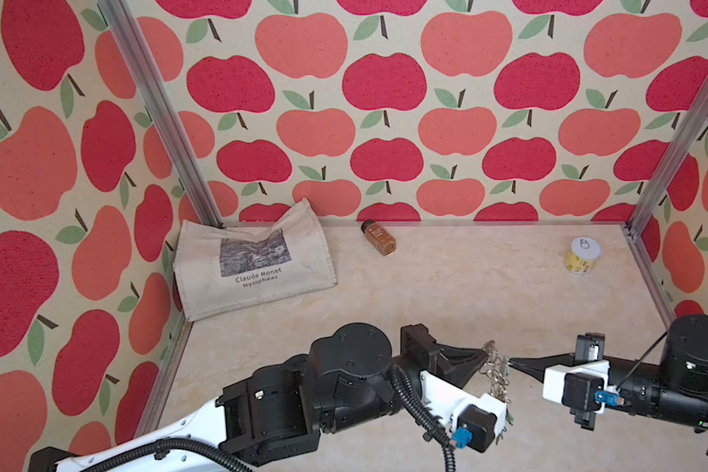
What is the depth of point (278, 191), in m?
1.207
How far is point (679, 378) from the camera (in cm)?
41.3
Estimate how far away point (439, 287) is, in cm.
110.6
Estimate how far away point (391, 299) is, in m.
1.077
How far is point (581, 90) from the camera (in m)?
0.995
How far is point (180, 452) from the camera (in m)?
0.402
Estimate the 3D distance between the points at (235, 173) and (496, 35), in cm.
71.9
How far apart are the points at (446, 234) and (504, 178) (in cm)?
21.5
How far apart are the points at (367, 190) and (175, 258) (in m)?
0.505
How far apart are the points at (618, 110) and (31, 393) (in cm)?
126.4
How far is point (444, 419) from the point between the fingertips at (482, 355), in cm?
13.0
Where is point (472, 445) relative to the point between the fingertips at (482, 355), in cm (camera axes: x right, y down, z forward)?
-3.3, 5.8, -12.8
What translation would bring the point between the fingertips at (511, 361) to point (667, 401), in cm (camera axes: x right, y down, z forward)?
13.3, 1.9, -9.6
